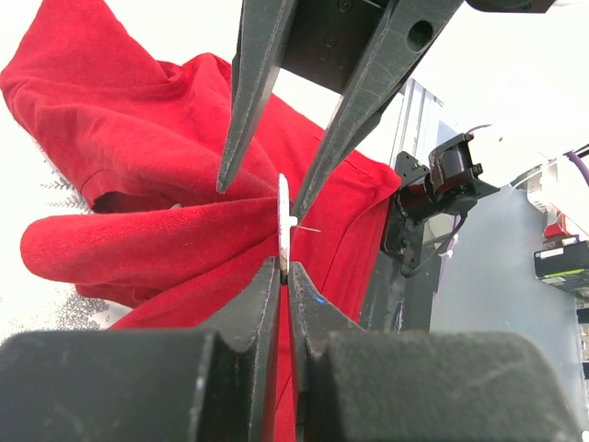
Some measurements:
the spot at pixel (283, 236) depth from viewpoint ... 138 millimeters
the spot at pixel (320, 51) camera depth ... 169 millimeters
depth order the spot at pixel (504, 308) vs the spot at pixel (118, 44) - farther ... the spot at pixel (504, 308)
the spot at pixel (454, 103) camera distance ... 732 millimeters
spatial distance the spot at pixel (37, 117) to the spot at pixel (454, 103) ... 715 millimeters
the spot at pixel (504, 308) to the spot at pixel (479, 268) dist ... 79 millimeters
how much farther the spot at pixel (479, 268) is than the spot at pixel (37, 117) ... 283 millimeters
